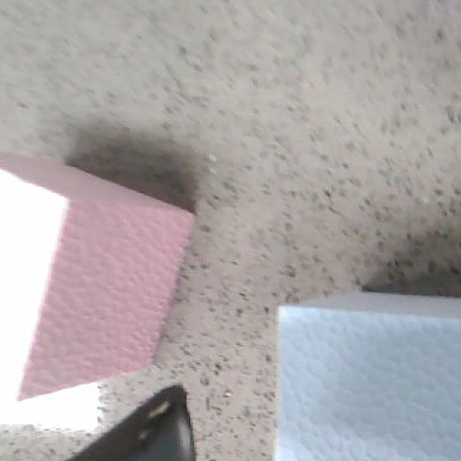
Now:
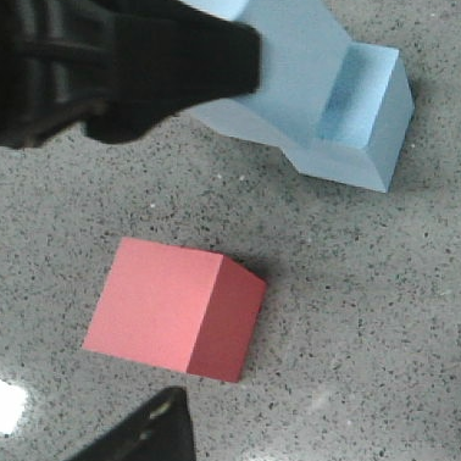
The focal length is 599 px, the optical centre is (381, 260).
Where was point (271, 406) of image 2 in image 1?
out of view
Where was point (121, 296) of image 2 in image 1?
out of view
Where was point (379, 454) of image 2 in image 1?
out of view
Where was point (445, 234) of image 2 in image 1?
out of view
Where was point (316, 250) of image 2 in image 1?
out of view
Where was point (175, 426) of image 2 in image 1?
on the gripper
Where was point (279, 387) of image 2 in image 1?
out of view
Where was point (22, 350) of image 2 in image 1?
out of view
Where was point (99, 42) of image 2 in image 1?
out of view
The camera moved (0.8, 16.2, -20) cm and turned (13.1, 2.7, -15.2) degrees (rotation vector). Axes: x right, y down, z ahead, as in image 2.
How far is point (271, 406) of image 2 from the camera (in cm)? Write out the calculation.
In image 1: out of view, so can't triangulate
Depth ≈ 34.2 cm
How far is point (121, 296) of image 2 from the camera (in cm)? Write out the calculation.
In image 1: out of view, so can't triangulate
Depth ≈ 31.1 cm
